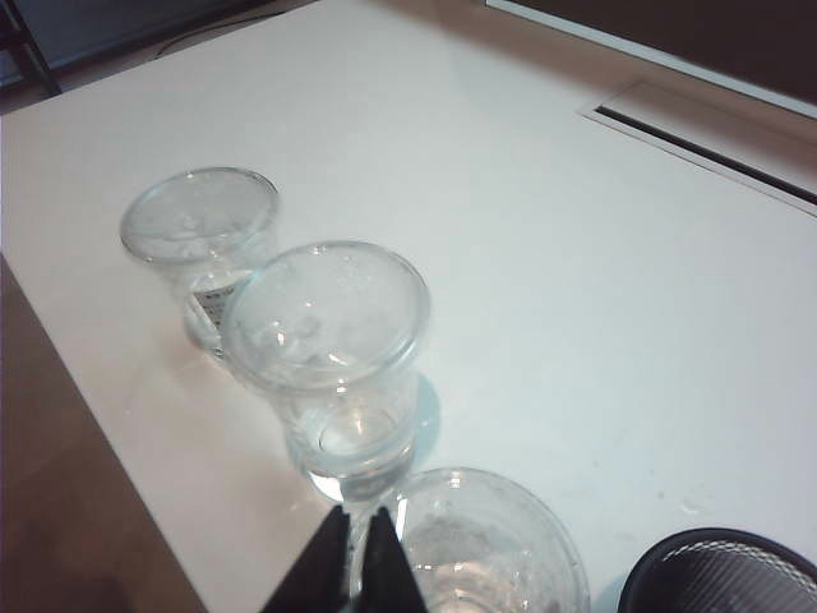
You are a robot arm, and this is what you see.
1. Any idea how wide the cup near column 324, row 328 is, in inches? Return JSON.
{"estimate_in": 3.3}
